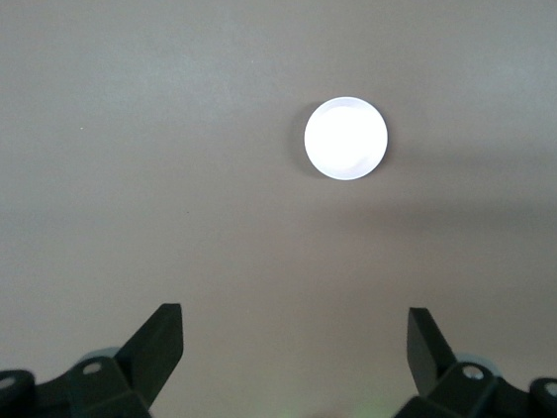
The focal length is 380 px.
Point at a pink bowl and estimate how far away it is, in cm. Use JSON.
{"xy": [345, 139], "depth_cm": 59.4}
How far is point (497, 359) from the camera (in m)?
0.661
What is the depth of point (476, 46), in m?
0.571
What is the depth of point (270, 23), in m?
0.564
